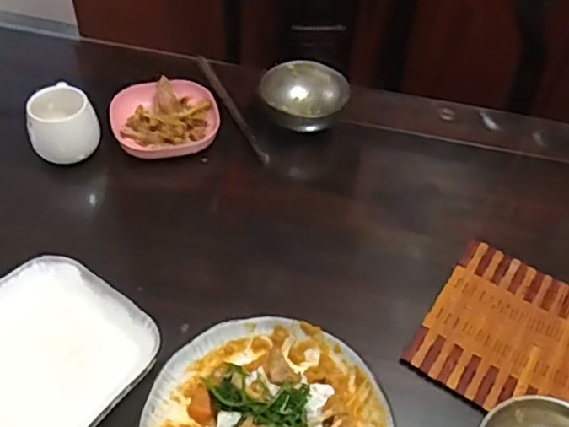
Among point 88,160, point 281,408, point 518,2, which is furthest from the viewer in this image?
point 518,2

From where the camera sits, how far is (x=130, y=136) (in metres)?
0.854

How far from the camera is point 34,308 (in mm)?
639

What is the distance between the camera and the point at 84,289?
65.1cm

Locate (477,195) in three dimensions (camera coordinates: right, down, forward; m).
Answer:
(0.289, -0.027, 0.925)

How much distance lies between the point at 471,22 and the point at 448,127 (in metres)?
0.879

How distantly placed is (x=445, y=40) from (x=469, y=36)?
0.065 meters

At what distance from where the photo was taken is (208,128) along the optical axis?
862 mm

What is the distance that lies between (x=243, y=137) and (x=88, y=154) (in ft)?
0.701

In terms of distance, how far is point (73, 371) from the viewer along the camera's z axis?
0.607 meters

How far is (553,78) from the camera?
1080mm

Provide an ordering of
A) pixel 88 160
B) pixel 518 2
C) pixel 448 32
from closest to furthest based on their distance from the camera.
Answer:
pixel 88 160 < pixel 518 2 < pixel 448 32

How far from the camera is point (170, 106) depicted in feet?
2.845

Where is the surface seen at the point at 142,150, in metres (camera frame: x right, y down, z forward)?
(-0.193, -0.085, 0.827)

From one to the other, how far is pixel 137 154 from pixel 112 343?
0.959 ft

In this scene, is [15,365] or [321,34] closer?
[15,365]

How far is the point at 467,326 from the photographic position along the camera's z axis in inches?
26.79

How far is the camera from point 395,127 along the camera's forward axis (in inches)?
36.58

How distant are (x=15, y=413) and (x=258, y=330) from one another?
0.243 m

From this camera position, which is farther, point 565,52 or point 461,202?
point 565,52

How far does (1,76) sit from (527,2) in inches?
34.89

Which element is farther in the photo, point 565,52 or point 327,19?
point 327,19

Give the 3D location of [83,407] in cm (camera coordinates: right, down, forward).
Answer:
(-19.5, 18.7, 58.7)
